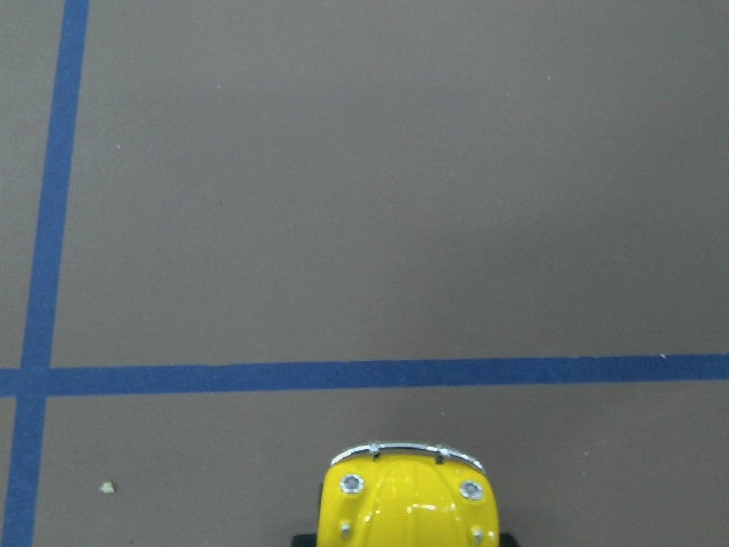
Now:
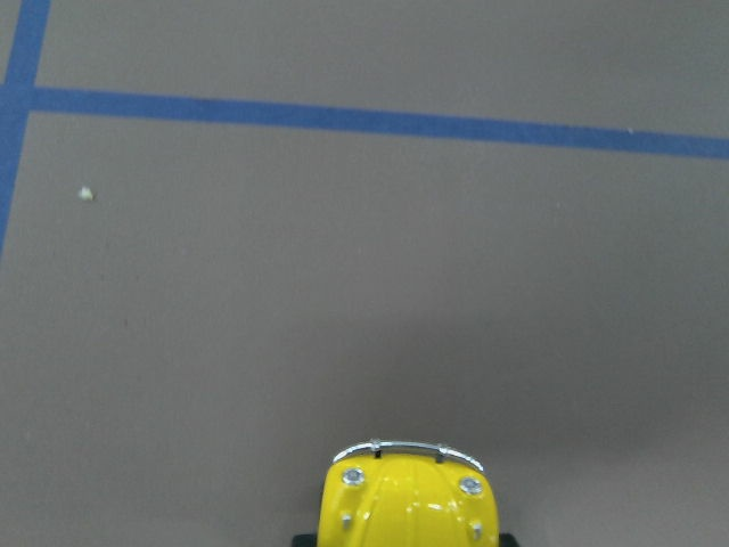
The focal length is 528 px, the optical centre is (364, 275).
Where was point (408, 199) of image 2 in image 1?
hidden
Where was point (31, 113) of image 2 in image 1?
[49, 398]
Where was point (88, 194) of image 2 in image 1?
[109, 486]
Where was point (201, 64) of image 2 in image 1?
[214, 325]
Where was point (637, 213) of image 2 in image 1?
[669, 453]
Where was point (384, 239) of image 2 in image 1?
hidden
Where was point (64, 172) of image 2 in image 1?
[84, 462]
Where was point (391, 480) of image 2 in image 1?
moved
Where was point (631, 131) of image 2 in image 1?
[663, 355]
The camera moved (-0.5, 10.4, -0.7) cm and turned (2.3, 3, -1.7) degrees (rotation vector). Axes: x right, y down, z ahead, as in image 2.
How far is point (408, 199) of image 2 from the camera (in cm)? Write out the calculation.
Same point in image 1: hidden, so can't triangulate
Depth by eye ~ 19.8 cm
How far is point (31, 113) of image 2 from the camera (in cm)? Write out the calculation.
Same point in image 1: (49, 398)
Lens distortion: small
Corrected for the turn = (49, 398) rotated by (-2.3, -3, 1.7) degrees = (3, 415)
Parallax in y = 415 - 113 = 302 px
Pixels from centre = 415 - 275 = 140 px
Depth = (focal length * move down - pixels from centre * move ahead) / parallax = (528 * 10.4 - 140 * (-0.7)) / 302 = (5491.2 - (-98)) / 302 = 5589.2 / 302 = 18.5 cm
